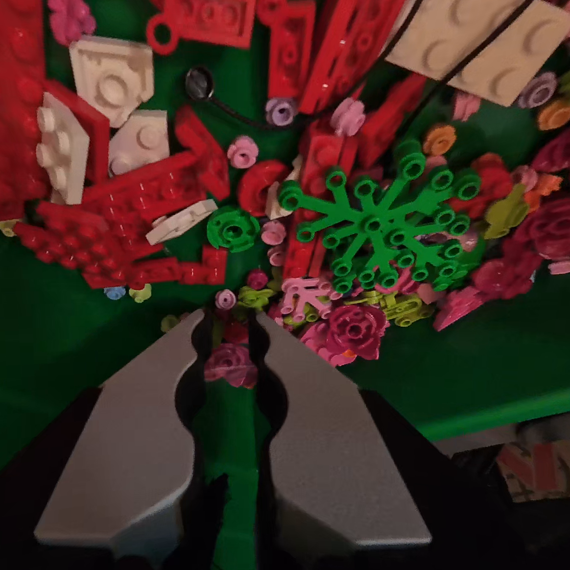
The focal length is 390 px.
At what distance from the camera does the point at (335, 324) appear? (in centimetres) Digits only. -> 15.7
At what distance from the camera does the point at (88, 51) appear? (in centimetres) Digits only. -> 8.4
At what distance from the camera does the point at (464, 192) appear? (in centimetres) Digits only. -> 11.2
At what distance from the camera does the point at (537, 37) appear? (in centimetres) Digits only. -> 9.2
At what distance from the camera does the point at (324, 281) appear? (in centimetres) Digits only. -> 14.0
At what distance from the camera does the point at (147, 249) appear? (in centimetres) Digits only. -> 12.2
